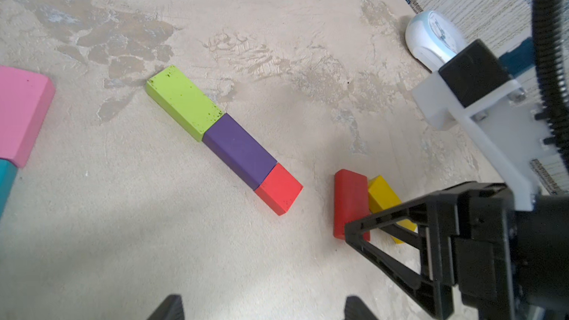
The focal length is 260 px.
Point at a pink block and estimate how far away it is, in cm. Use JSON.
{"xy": [6, 115], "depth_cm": 16.2}
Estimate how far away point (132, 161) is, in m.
0.19
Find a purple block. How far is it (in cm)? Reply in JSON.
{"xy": [240, 149], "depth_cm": 21.7}
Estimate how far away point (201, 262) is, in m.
0.18
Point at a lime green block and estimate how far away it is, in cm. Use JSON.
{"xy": [184, 106], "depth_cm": 21.4}
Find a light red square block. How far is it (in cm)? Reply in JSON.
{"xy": [278, 189], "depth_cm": 21.6}
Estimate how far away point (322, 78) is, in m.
0.32
